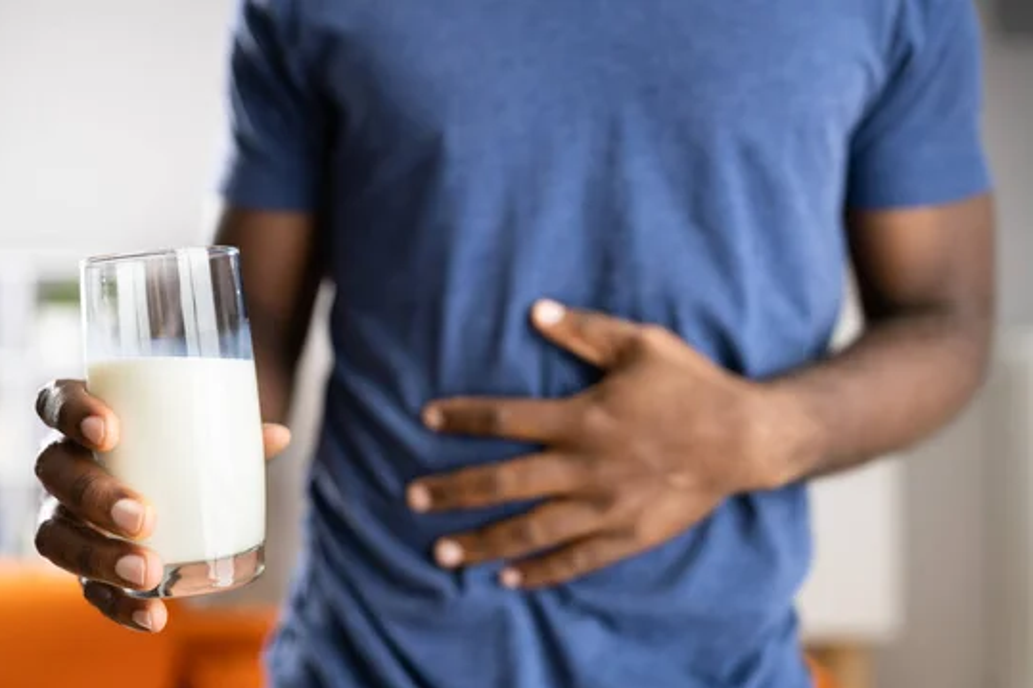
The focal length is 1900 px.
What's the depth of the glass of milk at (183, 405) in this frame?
About 77.4 cm

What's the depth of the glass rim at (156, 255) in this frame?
About 75.5 cm

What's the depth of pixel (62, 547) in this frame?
About 77.7 cm

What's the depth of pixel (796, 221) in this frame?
About 86.5 cm

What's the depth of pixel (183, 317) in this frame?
About 76.7 cm

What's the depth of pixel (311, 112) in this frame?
About 93.6 cm

